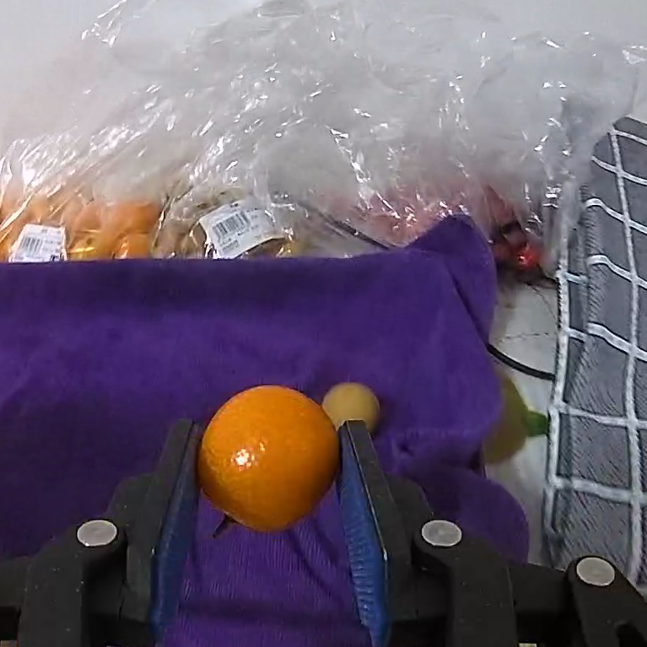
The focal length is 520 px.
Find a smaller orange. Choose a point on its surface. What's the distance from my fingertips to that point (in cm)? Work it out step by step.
Where the fingertips would meet: at (272, 446), depth: about 12.9 cm
Smaller orange: at (269, 456), depth: about 10.7 cm
Forward = object depth - fingertip depth = 10.7 - 12.9 = -2.2 cm
Right of the fingertips: about -0.1 cm
Down from the fingertips: about -0.4 cm
Total distance = sqrt(forward^2 + right^2 + down^2) = sqrt((-2.2)^2 + (-0.1)^2 + (-0.4)^2) = 2.2 cm
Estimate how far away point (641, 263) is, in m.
0.24
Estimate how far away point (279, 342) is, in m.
0.30
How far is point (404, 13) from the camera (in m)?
0.28
